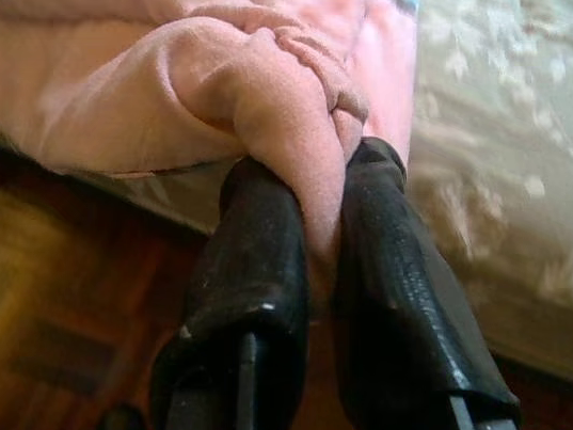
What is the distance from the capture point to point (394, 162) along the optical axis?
0.269 ft

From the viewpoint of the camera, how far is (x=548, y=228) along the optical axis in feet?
1.36

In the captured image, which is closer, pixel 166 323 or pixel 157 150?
pixel 157 150

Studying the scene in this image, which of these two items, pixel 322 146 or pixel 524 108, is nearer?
pixel 322 146

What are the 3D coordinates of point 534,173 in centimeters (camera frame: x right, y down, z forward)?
(24.6, -4.1, 41.6)

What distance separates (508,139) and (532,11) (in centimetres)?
18.0

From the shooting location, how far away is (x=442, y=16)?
0.42 m

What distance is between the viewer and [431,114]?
0.39 m

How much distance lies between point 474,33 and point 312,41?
1.385 feet

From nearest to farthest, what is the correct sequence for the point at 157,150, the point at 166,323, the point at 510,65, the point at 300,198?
the point at 300,198
the point at 157,150
the point at 510,65
the point at 166,323

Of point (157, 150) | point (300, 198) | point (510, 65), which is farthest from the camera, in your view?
point (510, 65)

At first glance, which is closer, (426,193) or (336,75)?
(336,75)

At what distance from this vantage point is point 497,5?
453 mm

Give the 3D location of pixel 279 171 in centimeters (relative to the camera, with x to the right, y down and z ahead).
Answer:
(-0.1, -0.7, 6.5)

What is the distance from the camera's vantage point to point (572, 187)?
0.43 meters

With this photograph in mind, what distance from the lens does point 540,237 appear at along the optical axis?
0.41 m

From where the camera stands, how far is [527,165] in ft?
1.36

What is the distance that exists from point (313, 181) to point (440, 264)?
2.2 cm

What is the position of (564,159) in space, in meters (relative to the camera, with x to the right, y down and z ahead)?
(0.290, -0.058, 0.435)

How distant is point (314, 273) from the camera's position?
0.210 ft

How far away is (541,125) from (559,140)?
0.03 meters

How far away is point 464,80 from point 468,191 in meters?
0.11

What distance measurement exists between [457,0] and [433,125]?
155 mm
